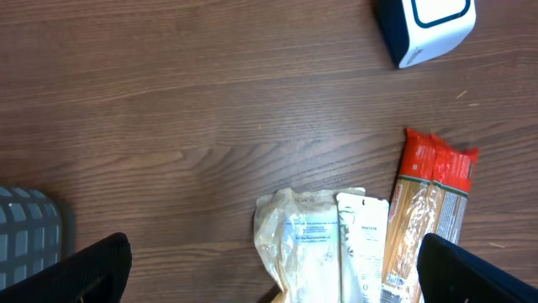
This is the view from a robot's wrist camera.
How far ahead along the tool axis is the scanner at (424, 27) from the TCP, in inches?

Close to 11.2 inches.

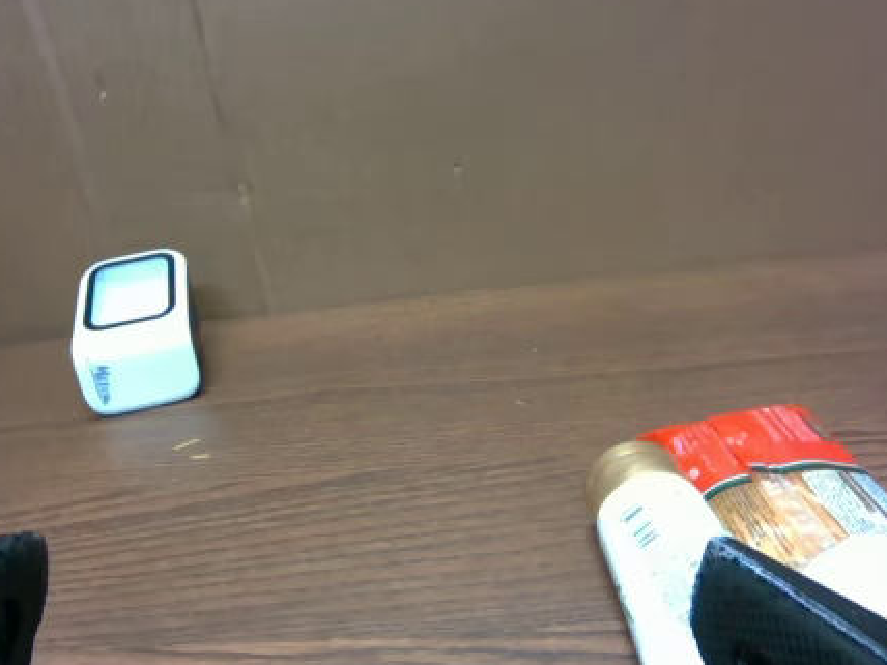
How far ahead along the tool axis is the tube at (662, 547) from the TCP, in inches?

Close to 5.5 inches.

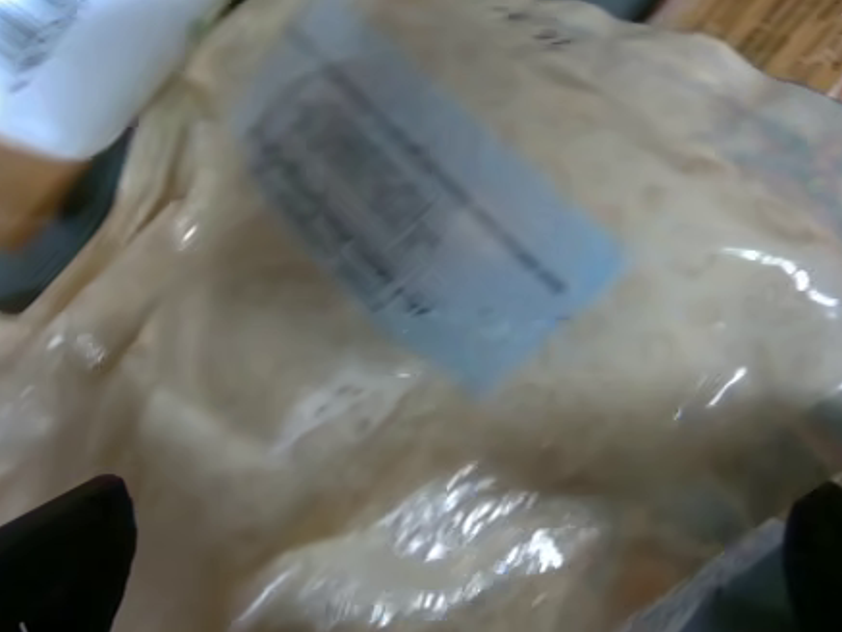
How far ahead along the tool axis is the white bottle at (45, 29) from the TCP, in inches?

Close to 1.8 inches.

